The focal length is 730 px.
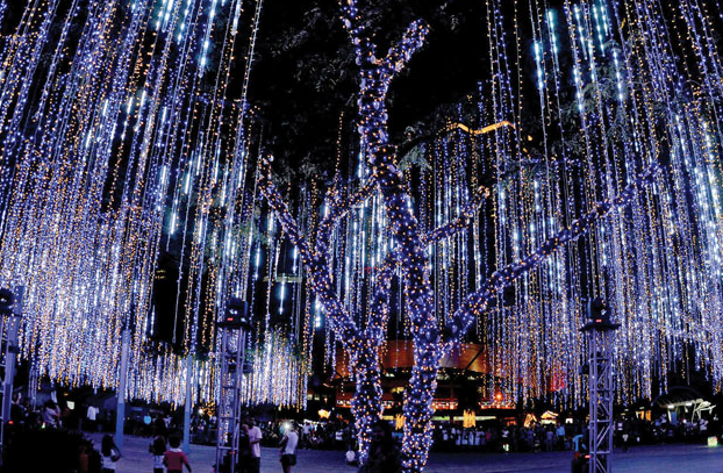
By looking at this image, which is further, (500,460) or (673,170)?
(500,460)

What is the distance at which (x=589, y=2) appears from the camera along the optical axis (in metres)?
15.3

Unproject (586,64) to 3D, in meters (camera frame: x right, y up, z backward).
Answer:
(4.73, 3.62, -15.25)

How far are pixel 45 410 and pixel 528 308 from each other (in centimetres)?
2447

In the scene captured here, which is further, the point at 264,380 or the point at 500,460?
the point at 264,380

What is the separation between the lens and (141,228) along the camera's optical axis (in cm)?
2329

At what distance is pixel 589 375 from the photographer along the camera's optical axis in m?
12.9

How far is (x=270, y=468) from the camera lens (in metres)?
22.5

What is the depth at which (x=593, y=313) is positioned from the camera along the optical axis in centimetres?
1287

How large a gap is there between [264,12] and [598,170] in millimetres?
9931

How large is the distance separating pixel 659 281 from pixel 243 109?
18870mm

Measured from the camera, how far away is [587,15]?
49.6 feet

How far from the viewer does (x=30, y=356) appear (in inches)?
1290

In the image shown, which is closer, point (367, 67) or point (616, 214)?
point (367, 67)

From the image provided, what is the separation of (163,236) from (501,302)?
1542 cm

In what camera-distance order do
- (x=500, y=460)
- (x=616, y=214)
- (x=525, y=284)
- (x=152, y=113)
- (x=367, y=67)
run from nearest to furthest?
(x=367, y=67)
(x=152, y=113)
(x=616, y=214)
(x=500, y=460)
(x=525, y=284)

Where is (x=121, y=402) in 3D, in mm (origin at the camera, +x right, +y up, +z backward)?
(-7272, -5054, -22568)

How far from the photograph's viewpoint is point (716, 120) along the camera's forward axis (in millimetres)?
16157

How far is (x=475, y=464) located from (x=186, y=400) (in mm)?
10189

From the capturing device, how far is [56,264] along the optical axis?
27189mm

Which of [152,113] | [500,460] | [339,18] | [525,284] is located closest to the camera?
[339,18]

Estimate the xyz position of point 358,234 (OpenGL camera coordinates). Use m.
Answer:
(-0.09, 0.07, -23.78)

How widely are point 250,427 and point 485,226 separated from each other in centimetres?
1166
